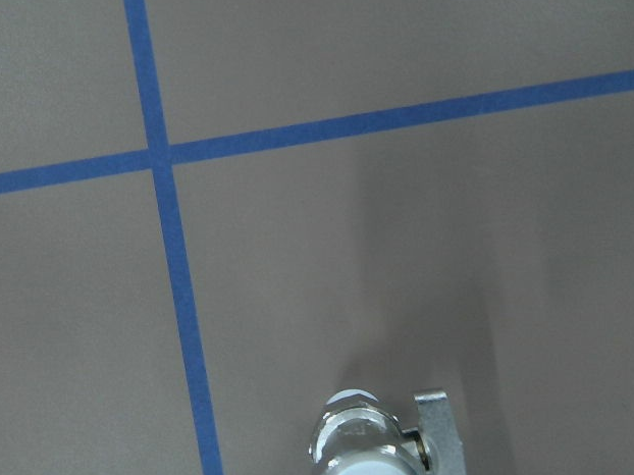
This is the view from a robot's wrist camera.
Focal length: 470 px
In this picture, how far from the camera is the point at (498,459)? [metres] about 0.240 m
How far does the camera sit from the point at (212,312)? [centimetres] about 23.8 cm
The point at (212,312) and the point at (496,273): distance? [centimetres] about 14.5 cm
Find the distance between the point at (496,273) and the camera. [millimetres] about 238 mm
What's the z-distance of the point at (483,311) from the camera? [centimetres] about 23.8 cm
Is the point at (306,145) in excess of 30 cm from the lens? no
